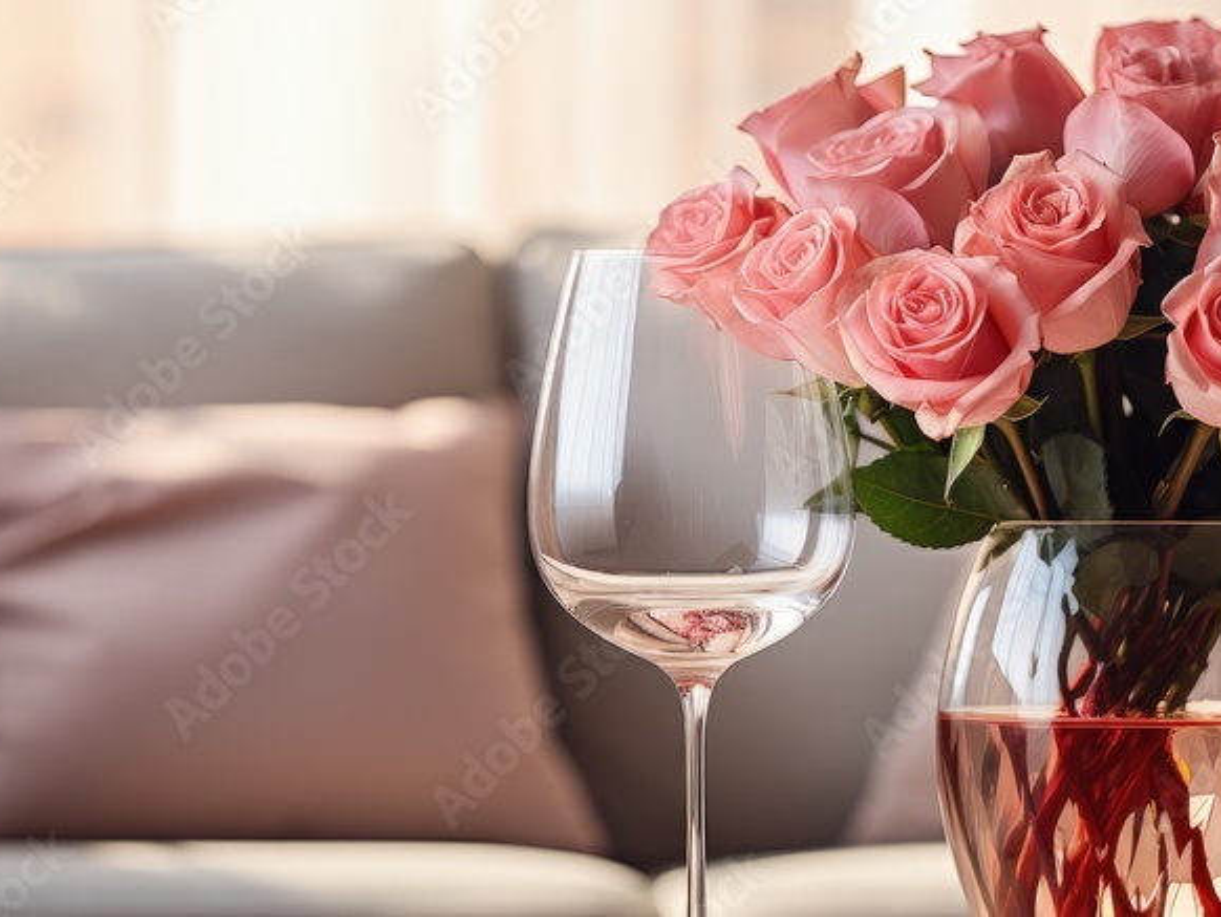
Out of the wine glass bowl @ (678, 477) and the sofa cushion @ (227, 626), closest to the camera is the wine glass bowl.
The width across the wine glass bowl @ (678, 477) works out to 9.5 cm.
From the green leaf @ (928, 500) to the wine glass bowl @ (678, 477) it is 8.8 cm.
